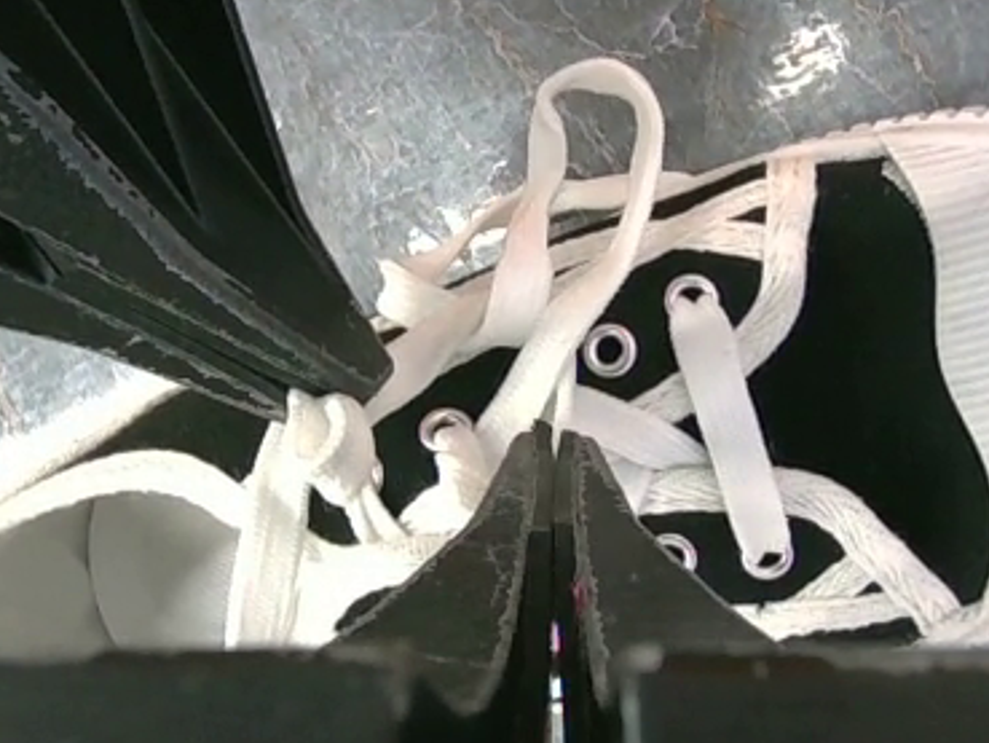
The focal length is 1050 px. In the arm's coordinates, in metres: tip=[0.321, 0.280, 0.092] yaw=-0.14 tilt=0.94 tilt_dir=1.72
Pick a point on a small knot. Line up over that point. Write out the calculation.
Small knot: at (328, 454)
Going straight down, the gripper lands at: (695, 419)
Gap right in the picture ≈ -0.025 m
Gap up in the picture ≈ 0.003 m
Picture right, in the arm's axes = (cos(yaw), sin(yaw)) = (cos(-0.14), sin(-0.14)) = (0.990, -0.140)
Picture up, in the arm's axes = (-sin(yaw), cos(yaw)) = (0.140, 0.990)
Move = gap right · picture right + gap up · picture up = -0.025 · (0.990, -0.140) + 0.003 · (0.140, 0.990) = (-0.024, 0.006) m
Goal = tip + move = (0.321, 0.280) + (-0.024, 0.006) = (0.297, 0.286) m
Length of the move = √((-0.024)² + 0.006²) = 0.025 m
Already lined up (within 0.02 m)? 0.025 ≥ 0.02, so no
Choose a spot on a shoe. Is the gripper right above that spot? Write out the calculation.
Shoe: at (917, 379)
Going straight down, the gripper lands at: (695, 419)
Gap right in the picture ≈ 0.047 m
Gap up in the picture ≈ 0.011 m
Picture right, in the arm's axes = (cos(yaw), sin(yaw)) = (cos(-0.14), sin(-0.14)) = (0.990, -0.140)
Picture up, in the arm's axes = (-sin(yaw), cos(yaw)) = (0.140, 0.990)
Move = gap right · picture right + gap up · picture up = 0.047 · (0.990, -0.140) + 0.011 · (0.140, 0.990) = (0.048, 0.004) m
Goal = tip + move = (0.321, 0.280) + (0.048, 0.004) = (0.369, 0.284) m
Length of the move = √(0.048² + 0.004²) = 0.048 m
Lined up (within 0.02 m)? 0.048 ≥ 0.02, so no
